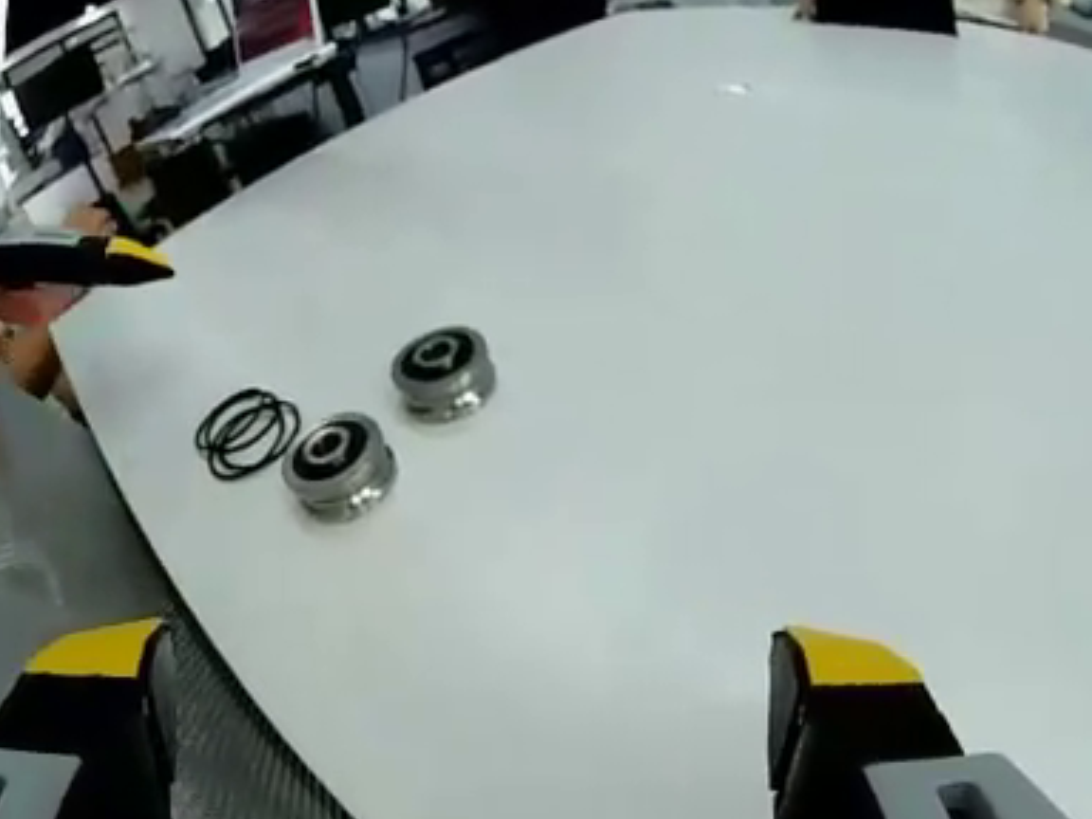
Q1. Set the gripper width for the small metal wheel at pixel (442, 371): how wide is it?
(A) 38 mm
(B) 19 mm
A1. A

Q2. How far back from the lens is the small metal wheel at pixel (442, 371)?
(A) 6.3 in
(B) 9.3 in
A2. B

